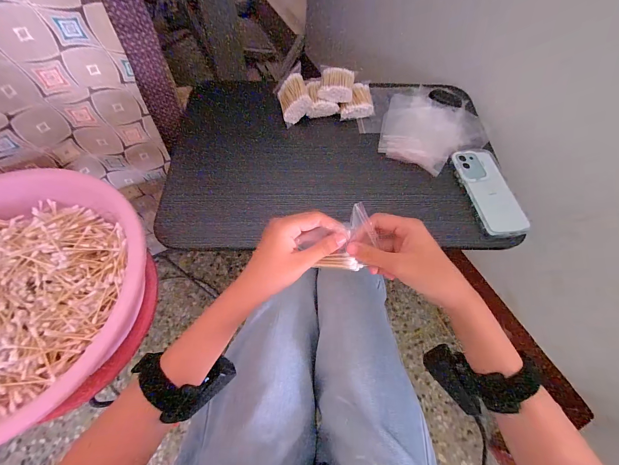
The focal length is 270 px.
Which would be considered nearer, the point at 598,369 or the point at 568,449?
the point at 568,449

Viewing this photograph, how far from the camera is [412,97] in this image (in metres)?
0.536

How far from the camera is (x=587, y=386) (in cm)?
56.6

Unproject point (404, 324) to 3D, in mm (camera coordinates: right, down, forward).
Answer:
(293, 281, 825)

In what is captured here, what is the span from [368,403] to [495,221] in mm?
330

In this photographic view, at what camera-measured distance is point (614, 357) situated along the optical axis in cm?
50.9

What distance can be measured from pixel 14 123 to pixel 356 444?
2.030 ft

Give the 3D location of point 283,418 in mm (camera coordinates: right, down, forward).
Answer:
(-32, 237, 343)

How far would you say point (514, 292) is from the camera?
2.208 feet

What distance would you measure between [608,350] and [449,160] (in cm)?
48.6

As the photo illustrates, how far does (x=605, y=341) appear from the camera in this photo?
51.8cm

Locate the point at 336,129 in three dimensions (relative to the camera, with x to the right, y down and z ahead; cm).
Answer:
(5.5, -20.3, 53.3)

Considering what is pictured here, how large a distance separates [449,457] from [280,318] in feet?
2.202

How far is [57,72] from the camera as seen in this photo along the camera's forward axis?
372 mm

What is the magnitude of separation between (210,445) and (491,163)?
24.28 inches

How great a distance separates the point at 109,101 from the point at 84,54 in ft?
0.225

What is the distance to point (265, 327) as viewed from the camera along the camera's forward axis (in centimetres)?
38.3

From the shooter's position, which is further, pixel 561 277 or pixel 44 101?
pixel 561 277

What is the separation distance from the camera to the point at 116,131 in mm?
467

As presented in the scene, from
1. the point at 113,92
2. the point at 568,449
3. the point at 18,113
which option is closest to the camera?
the point at 568,449

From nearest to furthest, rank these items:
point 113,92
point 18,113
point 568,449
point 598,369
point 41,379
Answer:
point 568,449 < point 41,379 < point 18,113 < point 113,92 < point 598,369

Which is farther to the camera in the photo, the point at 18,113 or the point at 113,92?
the point at 113,92

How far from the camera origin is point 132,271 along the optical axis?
1.094 feet
